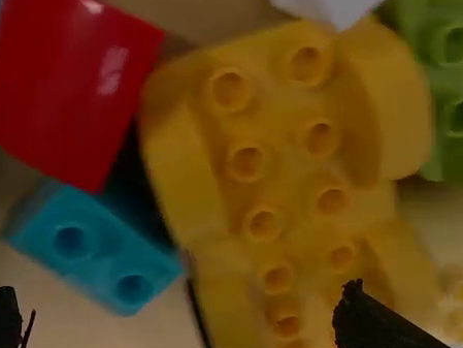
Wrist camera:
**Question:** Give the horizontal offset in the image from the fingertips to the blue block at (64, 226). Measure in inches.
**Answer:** left: 1 inch

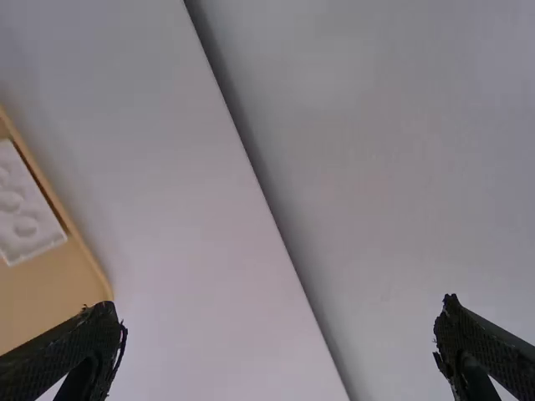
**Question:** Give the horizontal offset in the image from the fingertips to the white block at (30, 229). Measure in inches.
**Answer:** left: 6 inches

